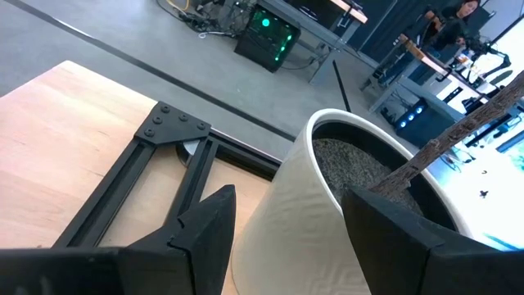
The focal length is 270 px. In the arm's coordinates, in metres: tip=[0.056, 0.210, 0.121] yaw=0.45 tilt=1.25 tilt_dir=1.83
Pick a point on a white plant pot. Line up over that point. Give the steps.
White plant pot: pixel (299, 217)
Spot straight below the gripper: below the picture
Error right in the picture ≈ 0.022 m
Error up in the picture ≈ 0.011 m
Picture right, in the arm's axes = (cos(yaw), sin(yaw)) = (cos(0.45), sin(0.45)) = (0.900, 0.435)
Picture up, in the arm's axes = (-sin(yaw), cos(yaw)) = (-0.435, 0.900)
Move = error right × picture right + error up × picture up = 0.022 × (0.900, 0.435) + 0.011 × (-0.435, 0.900) = (0.015, 0.019) m
Goal = tip + move = (0.056, 0.210) + (0.015, 0.019) = (0.071, 0.229) m
Distance to move = √(0.015² + 0.019²) = 0.024 m
Already lined up (within 0.02 m)? 0.024 ≥ 0.02, so no
